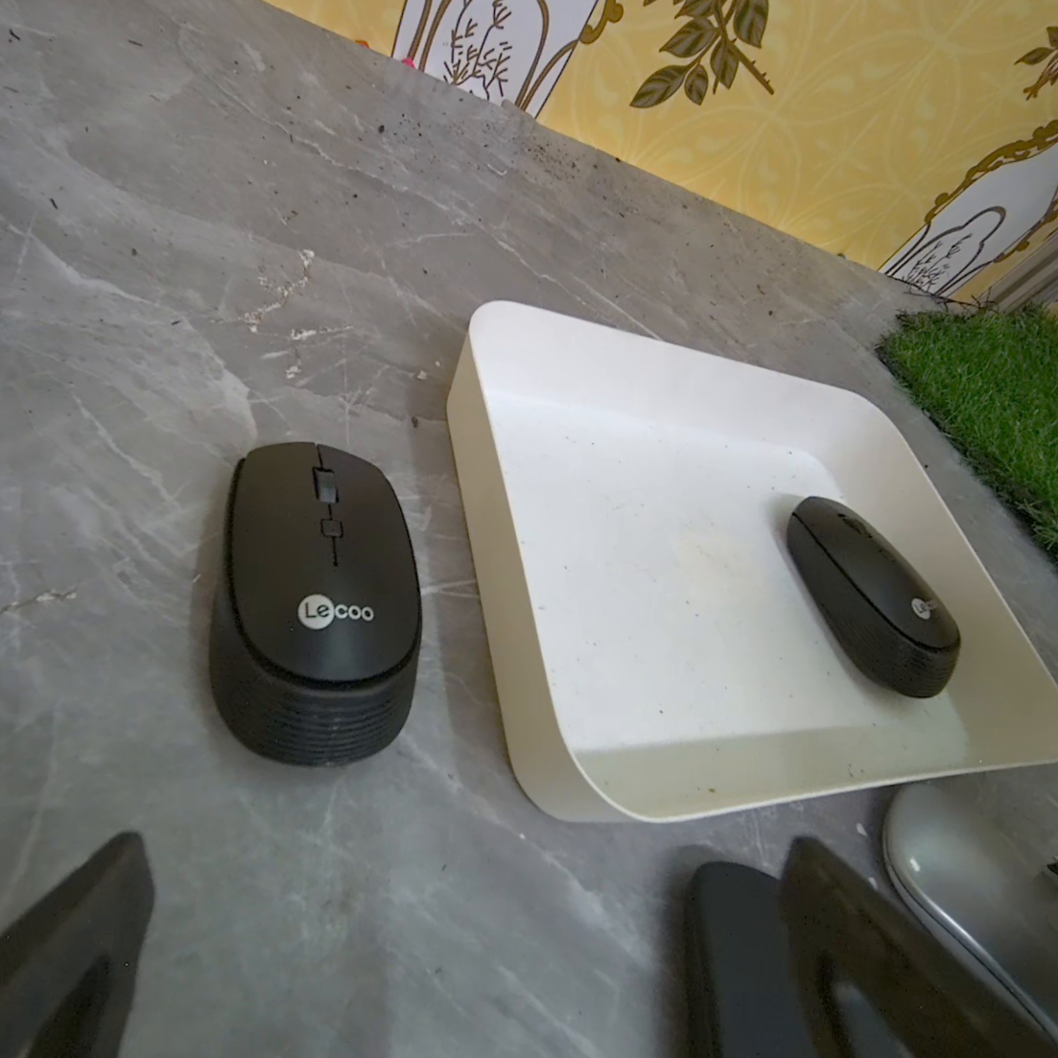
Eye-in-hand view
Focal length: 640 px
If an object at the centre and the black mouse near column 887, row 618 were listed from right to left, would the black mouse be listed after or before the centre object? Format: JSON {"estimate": "before"}
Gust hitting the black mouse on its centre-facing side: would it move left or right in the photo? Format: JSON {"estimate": "right"}
